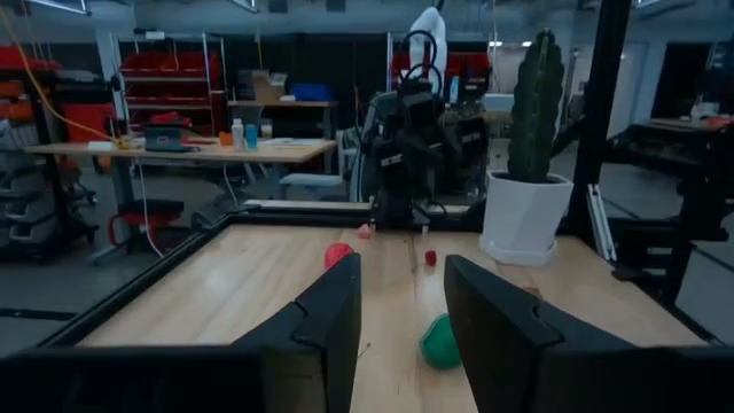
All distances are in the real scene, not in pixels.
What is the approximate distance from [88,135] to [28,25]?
6.406ft

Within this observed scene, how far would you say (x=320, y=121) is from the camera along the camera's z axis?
4988mm

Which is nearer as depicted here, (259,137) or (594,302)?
(594,302)

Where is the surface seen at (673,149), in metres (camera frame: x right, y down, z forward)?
(0.669, -0.132, 0.808)

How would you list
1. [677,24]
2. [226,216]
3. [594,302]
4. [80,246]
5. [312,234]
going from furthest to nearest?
1. [677,24]
2. [80,246]
3. [226,216]
4. [312,234]
5. [594,302]

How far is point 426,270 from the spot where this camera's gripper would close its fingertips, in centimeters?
51.5

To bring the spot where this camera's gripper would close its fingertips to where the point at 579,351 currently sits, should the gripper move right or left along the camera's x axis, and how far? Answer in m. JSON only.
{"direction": "right", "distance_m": 0.021}

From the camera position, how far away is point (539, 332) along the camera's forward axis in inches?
2.45

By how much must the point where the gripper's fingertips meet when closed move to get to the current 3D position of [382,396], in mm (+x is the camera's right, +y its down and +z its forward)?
(2, 157, 240)

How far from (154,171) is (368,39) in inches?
128.88

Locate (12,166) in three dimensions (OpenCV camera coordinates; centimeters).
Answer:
(-250.6, -30.1, 257.5)

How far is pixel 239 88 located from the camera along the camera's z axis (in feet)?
16.399

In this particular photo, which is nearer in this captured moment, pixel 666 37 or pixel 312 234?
pixel 312 234

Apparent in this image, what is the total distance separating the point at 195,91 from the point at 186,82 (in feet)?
0.524

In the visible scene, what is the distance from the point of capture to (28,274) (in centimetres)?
254.7

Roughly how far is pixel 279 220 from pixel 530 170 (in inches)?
20.53

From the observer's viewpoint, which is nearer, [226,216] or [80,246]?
[226,216]

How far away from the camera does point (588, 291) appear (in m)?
0.543

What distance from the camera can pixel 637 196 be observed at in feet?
11.447

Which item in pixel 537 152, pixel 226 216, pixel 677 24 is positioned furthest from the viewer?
pixel 677 24

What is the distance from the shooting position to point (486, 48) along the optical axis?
4.576m

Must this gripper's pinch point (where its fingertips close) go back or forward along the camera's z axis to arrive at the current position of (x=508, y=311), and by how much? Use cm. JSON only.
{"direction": "back", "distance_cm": 3.9}

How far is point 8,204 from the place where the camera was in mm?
2626

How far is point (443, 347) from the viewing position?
381 millimetres

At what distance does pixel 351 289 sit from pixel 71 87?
11.260 ft

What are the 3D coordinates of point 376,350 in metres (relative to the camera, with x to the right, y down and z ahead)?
(0.008, 0.157, 0.415)

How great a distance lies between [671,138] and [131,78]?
5.654 metres
